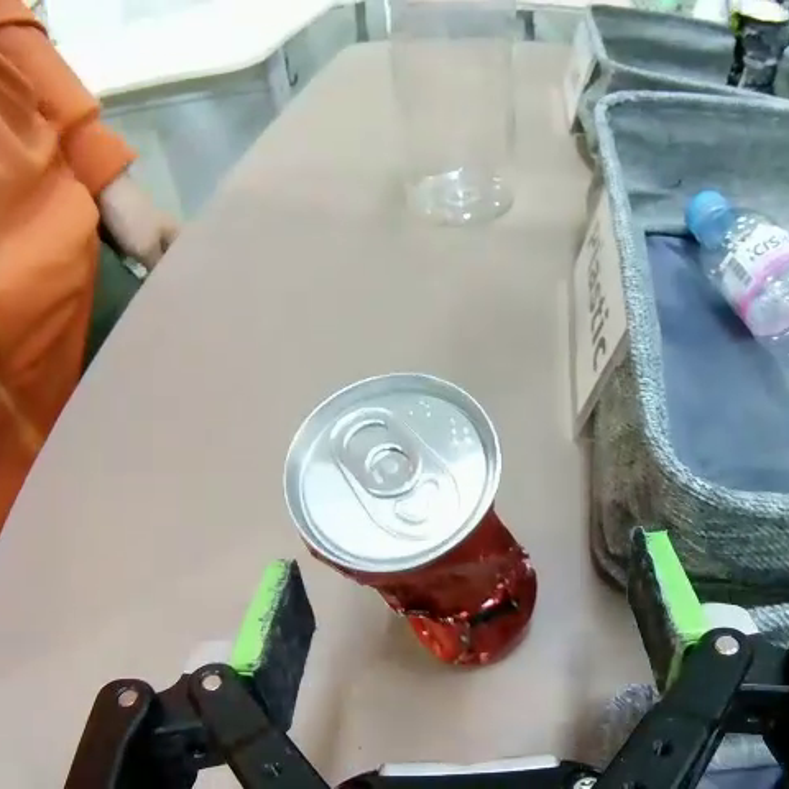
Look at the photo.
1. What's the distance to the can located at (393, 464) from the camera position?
13.5 cm
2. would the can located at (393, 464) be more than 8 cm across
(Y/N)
N
